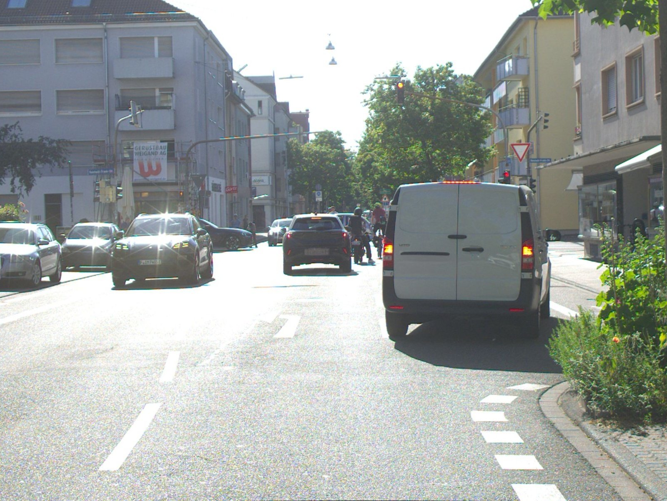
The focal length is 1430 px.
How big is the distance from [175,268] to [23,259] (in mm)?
3413

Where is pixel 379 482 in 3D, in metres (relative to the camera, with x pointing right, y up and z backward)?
(0.27, -1.35, -8.37)

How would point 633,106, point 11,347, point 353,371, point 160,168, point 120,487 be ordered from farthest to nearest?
point 160,168, point 633,106, point 11,347, point 353,371, point 120,487

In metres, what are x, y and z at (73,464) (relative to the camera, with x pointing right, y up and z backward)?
(-1.62, -1.32, -8.93)

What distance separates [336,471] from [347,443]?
3.59 feet

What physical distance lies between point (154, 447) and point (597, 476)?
9.74 feet

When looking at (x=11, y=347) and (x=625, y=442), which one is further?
(x=11, y=347)

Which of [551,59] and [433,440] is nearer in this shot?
[433,440]

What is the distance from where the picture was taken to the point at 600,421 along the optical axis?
10573 mm

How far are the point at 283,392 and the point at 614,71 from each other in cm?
3131

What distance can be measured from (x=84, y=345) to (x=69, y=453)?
8.44 meters

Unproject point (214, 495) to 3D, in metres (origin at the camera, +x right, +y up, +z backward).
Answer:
(-0.66, -1.36, -8.00)

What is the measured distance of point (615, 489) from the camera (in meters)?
8.32

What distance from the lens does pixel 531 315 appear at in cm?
1623

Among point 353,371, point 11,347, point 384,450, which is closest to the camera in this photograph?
point 384,450

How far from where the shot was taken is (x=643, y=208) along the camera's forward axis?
127ft

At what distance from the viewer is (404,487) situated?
8117 millimetres

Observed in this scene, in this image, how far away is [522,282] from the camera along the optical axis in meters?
16.3

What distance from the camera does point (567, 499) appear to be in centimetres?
797

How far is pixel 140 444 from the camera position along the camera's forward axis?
9653 mm

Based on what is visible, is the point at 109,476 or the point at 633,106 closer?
the point at 109,476

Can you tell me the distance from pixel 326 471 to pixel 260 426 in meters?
1.91

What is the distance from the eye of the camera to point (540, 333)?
1694cm
